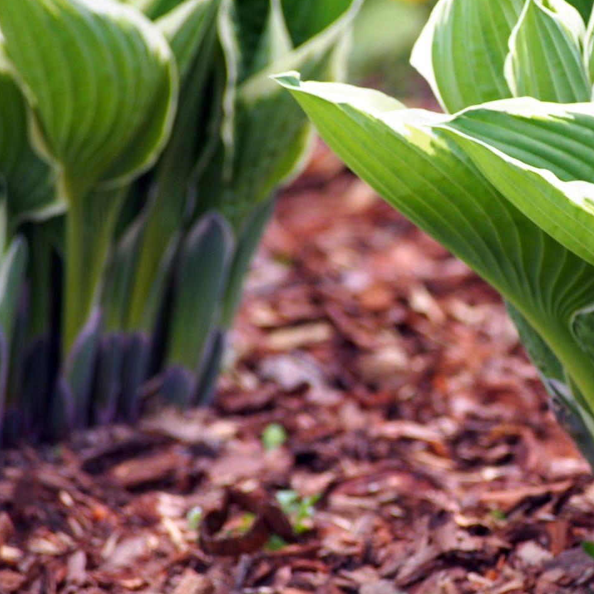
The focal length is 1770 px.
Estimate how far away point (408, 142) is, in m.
0.725
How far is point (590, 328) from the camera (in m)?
0.792
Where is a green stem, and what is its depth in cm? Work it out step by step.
Pixel: (86, 253)
Opposite edges: (65, 354), (95, 190)
Size in pixels = sqrt((95 - 65)^2 + (354 - 190)^2) = 167 px
Real size: about 9.3 cm
Distance = focal length * real size / size in pixels = 1770 * 9.3 / 167 = 98.6 cm
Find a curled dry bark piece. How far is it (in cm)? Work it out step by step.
Pixel: (254, 532)
Opposite edges: (197, 536), (284, 512)
Size in pixels = sqrt((284 - 197)^2 + (536 - 512)^2) = 90 px
Real size: about 4.7 cm
Distance = focal length * real size / size in pixels = 1770 * 4.7 / 90 = 92.4 cm
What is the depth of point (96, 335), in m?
1.014
